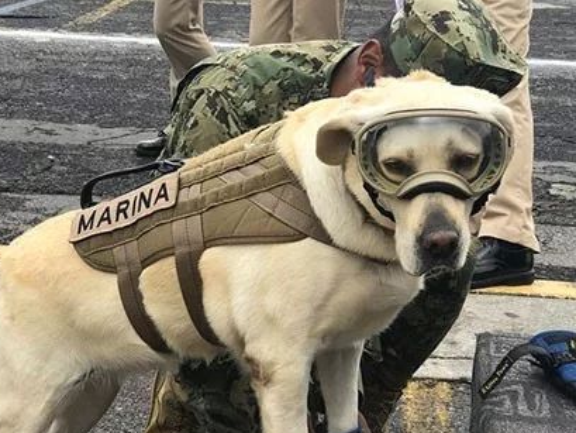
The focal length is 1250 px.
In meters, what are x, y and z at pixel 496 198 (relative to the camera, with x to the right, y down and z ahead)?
(0.72, -0.06, 4.36)

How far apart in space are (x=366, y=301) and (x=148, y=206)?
52cm

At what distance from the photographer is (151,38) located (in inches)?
373

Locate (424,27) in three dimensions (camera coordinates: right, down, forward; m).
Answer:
(0.28, -0.38, 2.57)

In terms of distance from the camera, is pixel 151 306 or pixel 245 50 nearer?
pixel 151 306

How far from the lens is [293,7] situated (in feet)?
17.9

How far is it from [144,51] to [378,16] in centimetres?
271

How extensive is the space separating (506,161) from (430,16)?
1.96 feet

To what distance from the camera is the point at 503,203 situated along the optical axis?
173 inches

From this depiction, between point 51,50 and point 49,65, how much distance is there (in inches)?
22.1

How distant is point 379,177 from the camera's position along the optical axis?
2.08m

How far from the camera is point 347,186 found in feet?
7.32

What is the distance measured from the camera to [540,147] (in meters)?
6.63

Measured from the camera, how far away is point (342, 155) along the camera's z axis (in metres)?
2.17

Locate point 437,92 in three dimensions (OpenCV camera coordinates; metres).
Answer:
(0.25, -0.21, 2.10)

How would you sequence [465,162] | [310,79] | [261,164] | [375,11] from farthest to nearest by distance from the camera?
[375,11] > [310,79] > [261,164] > [465,162]

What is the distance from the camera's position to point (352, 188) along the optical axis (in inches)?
86.8

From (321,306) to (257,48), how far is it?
3.20 ft

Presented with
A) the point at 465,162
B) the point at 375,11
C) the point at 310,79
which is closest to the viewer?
the point at 465,162

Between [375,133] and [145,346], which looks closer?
[375,133]

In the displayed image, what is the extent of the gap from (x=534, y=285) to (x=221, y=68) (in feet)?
6.20

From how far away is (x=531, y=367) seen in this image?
119 inches

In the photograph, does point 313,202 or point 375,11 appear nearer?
point 313,202
